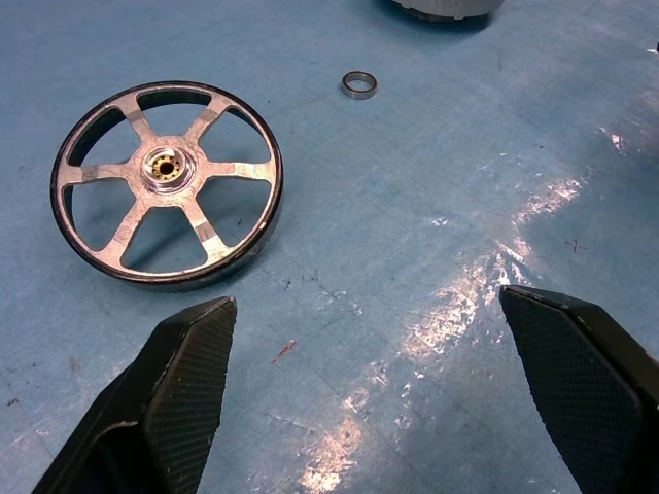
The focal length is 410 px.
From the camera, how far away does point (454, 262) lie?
163mm

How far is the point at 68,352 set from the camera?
13.2 centimetres

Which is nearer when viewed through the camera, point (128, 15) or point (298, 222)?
point (298, 222)

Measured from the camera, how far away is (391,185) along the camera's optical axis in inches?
7.12

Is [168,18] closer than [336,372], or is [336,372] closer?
[336,372]

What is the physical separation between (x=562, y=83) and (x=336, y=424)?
0.734 feet

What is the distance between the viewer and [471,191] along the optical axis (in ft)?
0.600

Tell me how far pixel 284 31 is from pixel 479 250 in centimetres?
16.9

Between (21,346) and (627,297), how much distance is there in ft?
0.734

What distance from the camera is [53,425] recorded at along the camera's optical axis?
0.398ft

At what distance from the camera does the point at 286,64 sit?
0.717 feet

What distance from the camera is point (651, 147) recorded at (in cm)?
20.7

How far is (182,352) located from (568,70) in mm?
265

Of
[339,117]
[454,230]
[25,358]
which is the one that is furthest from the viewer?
[339,117]

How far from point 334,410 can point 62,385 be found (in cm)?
8.7

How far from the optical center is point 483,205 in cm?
18.0

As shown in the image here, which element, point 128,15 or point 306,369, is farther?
point 128,15

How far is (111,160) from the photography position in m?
0.172

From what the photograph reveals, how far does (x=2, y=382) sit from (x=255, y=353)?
0.079 metres

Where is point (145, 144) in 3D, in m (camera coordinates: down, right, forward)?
(-0.038, -0.066, 0.144)

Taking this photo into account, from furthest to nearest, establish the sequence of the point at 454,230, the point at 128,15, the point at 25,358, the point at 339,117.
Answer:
the point at 128,15 > the point at 339,117 > the point at 454,230 > the point at 25,358

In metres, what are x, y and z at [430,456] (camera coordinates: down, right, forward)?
(0.064, 0.031, 0.126)

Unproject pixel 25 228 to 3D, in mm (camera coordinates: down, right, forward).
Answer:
(-9, -117, 154)
